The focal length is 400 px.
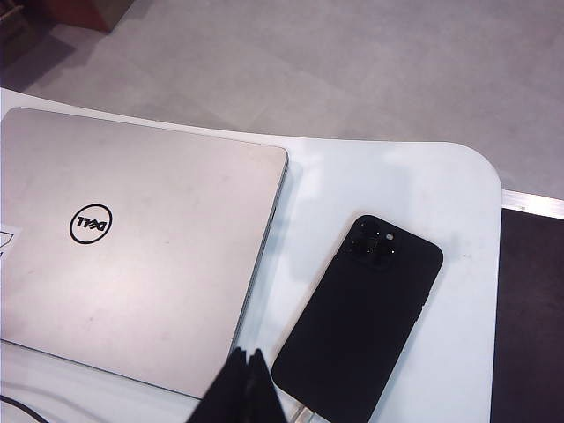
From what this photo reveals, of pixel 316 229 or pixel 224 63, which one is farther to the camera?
pixel 224 63

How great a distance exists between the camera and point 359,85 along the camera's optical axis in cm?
132.2

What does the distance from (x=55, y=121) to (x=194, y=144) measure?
162 millimetres

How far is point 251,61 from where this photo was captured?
55.96 inches

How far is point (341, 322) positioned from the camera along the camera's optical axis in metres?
0.321

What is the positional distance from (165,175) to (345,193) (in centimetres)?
17.5

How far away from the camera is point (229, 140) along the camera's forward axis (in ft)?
1.304

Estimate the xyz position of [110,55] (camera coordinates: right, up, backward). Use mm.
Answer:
(-664, 580, -1514)

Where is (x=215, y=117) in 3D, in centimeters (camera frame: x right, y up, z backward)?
(-23.8, 30.7, -133.0)

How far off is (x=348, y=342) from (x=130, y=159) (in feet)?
0.886

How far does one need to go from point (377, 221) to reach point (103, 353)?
252 millimetres

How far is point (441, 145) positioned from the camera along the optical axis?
0.393 meters

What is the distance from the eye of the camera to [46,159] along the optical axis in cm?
41.2

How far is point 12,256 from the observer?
367mm

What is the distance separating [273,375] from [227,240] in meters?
0.117

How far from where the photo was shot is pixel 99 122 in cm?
42.5

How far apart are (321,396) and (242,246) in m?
0.134

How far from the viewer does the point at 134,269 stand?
34.9 centimetres

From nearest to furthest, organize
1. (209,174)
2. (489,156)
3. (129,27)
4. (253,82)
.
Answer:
(209,174)
(489,156)
(253,82)
(129,27)

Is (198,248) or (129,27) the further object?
(129,27)

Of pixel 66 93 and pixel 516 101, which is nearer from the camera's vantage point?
pixel 516 101

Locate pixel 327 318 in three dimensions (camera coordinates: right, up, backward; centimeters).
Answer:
(3.2, -8.8, -32.4)

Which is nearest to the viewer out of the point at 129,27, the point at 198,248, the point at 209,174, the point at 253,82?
the point at 198,248
